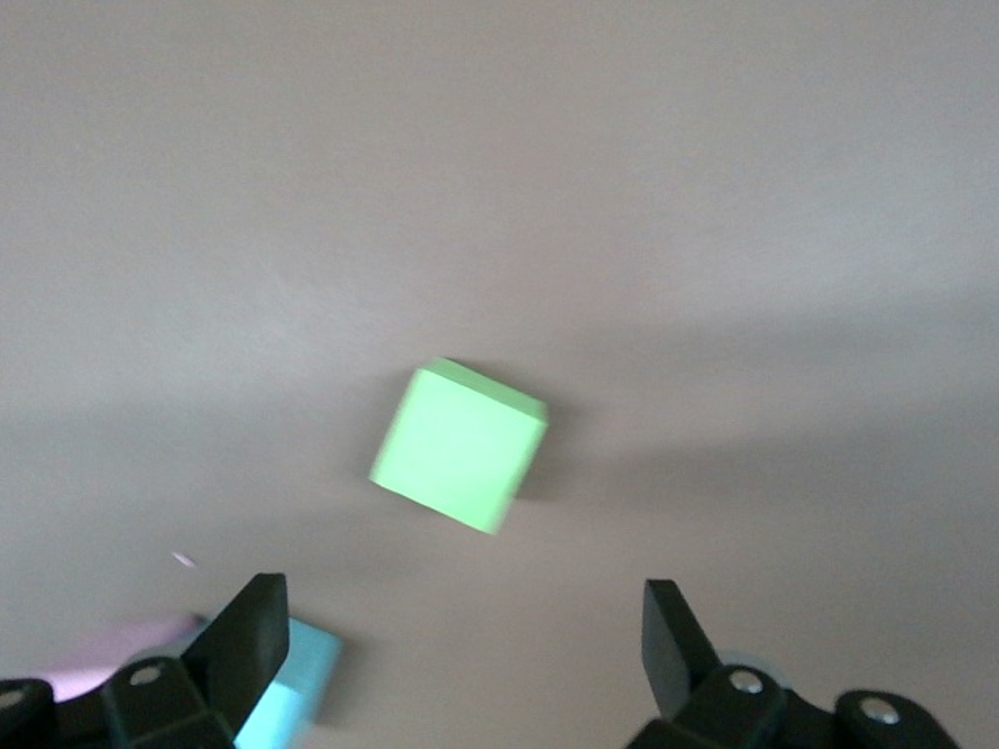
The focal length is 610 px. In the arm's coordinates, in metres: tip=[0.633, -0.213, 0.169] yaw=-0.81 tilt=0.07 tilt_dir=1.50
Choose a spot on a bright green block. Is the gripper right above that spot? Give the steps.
Bright green block: pixel (465, 433)
Going straight down, the gripper lands at: (494, 506)
Offset right in the picture ≈ -0.012 m
Offset up in the picture ≈ 0.035 m
Picture right, in the arm's axes = (cos(yaw), sin(yaw)) = (cos(-0.81), sin(-0.81)) = (0.689, -0.724)
Picture up, in the arm's axes = (-sin(yaw), cos(yaw)) = (0.724, 0.689)
Move = offset right × picture right + offset up × picture up = -0.012 × (0.689, -0.724) + 0.035 × (0.724, 0.689) = (0.017, 0.033) m
New position = tip + move = (0.633, -0.213) + (0.017, 0.033) = (0.650, -0.180) m
Length of the move = √(0.017² + 0.033²) = 0.037 m
Lined up (within 0.02 m)? 0.037 ≥ 0.02, so no
